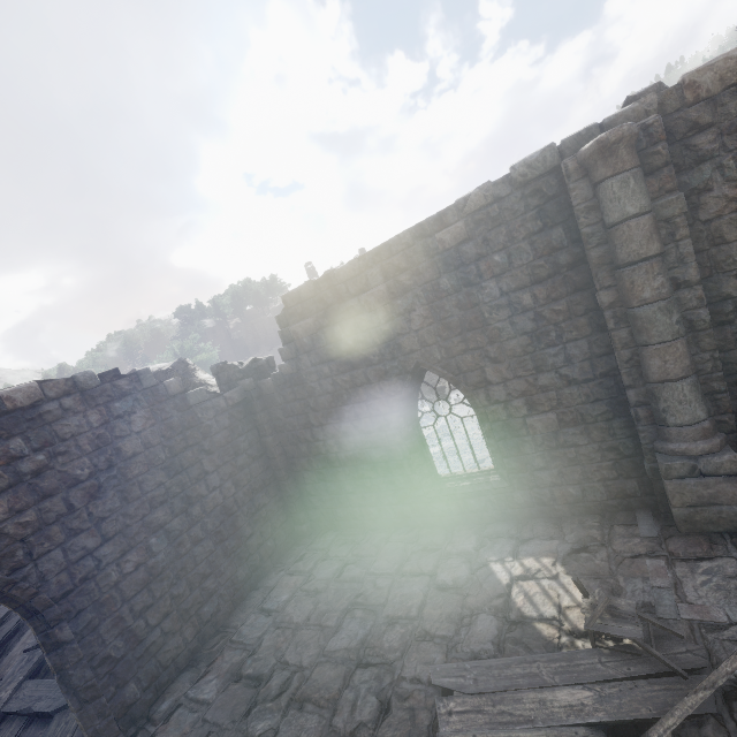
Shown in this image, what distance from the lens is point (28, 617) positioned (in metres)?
6.23

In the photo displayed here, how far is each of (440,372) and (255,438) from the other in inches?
232

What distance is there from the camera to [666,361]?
19.3 ft

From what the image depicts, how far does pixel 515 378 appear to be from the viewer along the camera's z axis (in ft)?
24.6

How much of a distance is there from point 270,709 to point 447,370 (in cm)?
686

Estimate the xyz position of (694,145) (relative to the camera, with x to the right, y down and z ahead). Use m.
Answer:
(4.80, -3.28, 5.42)

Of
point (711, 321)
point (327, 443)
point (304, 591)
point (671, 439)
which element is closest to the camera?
point (711, 321)

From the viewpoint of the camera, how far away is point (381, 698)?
5.68 m

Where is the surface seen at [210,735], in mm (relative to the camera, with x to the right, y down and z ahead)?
(-2625, 6081, 6109)

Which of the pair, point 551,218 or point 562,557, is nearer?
point 551,218

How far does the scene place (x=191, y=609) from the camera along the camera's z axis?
8195 mm

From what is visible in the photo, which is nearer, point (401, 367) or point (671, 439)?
point (671, 439)

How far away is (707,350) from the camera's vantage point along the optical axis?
5773mm

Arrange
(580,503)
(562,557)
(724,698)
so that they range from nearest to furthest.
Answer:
(724,698) < (562,557) < (580,503)

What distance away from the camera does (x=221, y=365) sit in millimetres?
10930

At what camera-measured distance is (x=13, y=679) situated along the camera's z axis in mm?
8727

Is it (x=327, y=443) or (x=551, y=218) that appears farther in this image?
(x=327, y=443)

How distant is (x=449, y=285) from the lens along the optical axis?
7508mm

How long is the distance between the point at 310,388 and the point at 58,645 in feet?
22.0

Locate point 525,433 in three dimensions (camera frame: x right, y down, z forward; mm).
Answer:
(3296, 1364, 7727)

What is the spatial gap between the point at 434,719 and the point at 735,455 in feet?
19.4

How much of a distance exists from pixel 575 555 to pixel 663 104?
24.5 ft

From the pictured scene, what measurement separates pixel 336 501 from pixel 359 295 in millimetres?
5939
